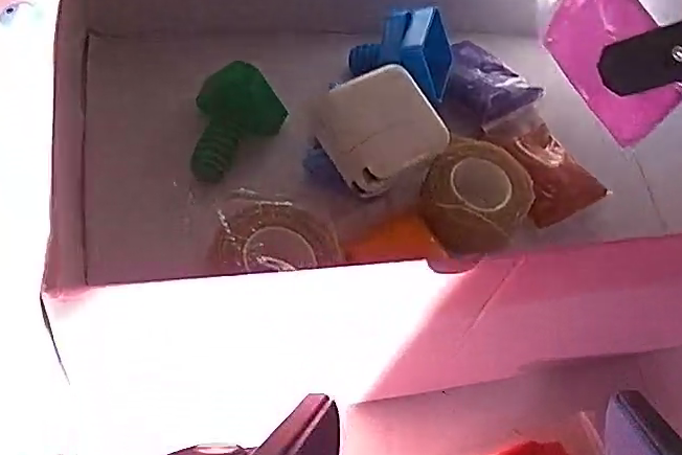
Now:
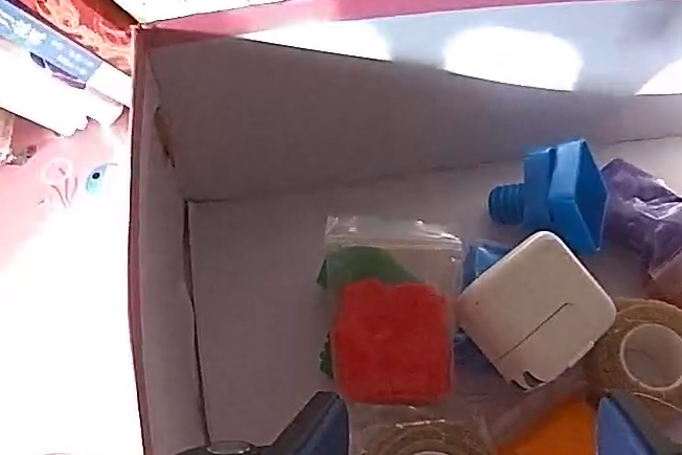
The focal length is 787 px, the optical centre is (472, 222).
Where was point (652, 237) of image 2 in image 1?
[487, 99]
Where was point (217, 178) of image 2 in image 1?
[119, 12]
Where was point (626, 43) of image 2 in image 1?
out of view
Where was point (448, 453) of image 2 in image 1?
[296, 232]
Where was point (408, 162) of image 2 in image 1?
[284, 20]
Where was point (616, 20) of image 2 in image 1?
out of view
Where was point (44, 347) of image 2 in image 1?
out of view
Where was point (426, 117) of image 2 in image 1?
out of view
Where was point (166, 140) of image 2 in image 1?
out of view
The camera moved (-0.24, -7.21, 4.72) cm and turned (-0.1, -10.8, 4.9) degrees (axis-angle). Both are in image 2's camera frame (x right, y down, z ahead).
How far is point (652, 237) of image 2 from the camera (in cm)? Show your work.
Same point in image 1: (487, 99)
Lens distortion: small
With the camera's turn undone = (487, 99) rotated by (0.1, 10.8, -4.9) degrees = (627, 88)
Parallax in y = 88 - 237 = -149 px
Pixels from centre = 88 - 222 = -134 px
Depth = (focal length * move down - pixels from centre * move ahead) / parallax = (787 * (-7.21) - (-134) * 4.72) / (-149) = (-5674.27 - (-632.48)) / (-149) = -5041.79 / (-149) = 33.8 cm
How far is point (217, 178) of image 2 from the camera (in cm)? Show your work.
Same point in image 1: (119, 12)
Lens distortion: too large to triangulate
Depth by eye ≈ 32.8 cm
